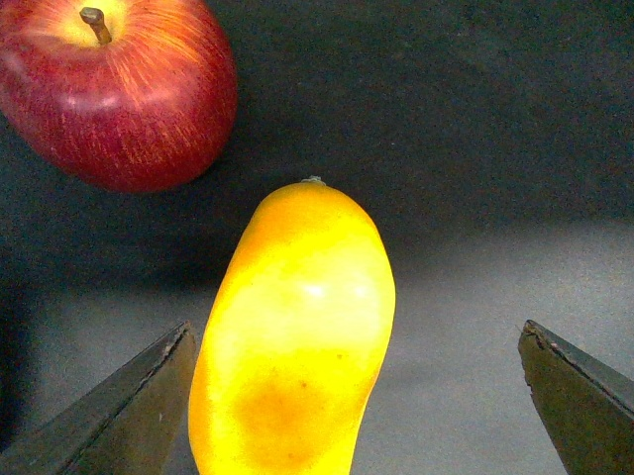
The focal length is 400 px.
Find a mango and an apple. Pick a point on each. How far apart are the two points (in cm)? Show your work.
Mango: at (298, 337), depth ≈ 10.8 cm
Apple: at (120, 89), depth ≈ 11.2 cm
Gap in the image plane ≈ 8.7 cm
Depth gap = 11.2 − 10.8 = 0.4 cm
Total distance = √(gap in the image plane² + depth gap²) = √(8.7² + 0.4²) = 8.7 cm
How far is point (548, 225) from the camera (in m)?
0.188
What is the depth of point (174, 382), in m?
0.088
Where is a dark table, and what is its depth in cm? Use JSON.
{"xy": [495, 148], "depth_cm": 19.4}
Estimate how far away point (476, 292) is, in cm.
17.7
